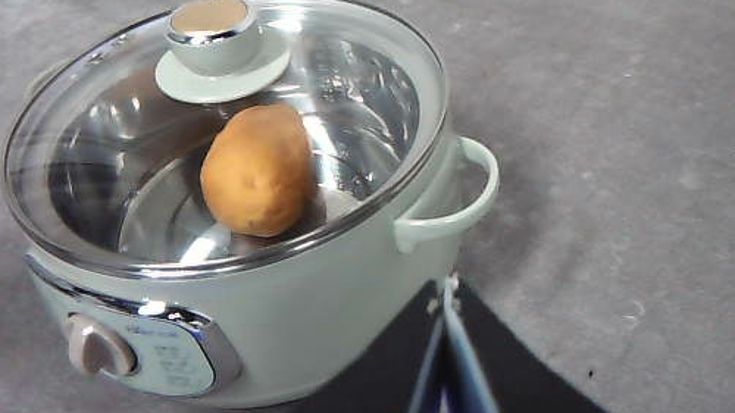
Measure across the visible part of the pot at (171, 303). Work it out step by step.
Real size ~ 23.1 cm
Opposite edges: (47, 305), (446, 82)
Size in the image = sqrt((446 - 47)**2 + (305 - 82)**2) = 457 px
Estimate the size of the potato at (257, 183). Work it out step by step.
Real size ~ 8.0 cm
Opposite edges: (246, 109), (266, 235)
Size in the image = sqrt((266 - 246)**2 + (235 - 109)**2) = 128 px
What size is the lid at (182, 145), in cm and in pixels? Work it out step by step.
Real size ~ 23.3 cm
Opposite edges: (8, 196), (443, 71)
Size in the image = sqrt((443 - 8)**2 + (196 - 71)**2) = 453 px
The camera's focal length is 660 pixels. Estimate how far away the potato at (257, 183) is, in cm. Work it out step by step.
Distance = focal length * real size / size in the image = 660 * 8.0 / 128 = 41.2 cm
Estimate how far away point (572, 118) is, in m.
0.562
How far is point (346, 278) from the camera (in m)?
0.322
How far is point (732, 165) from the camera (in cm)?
50.9
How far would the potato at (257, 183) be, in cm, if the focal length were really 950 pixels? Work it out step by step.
Distance = focal length * real size / size in the image = 950 * 8.0 / 128 = 59.4 cm
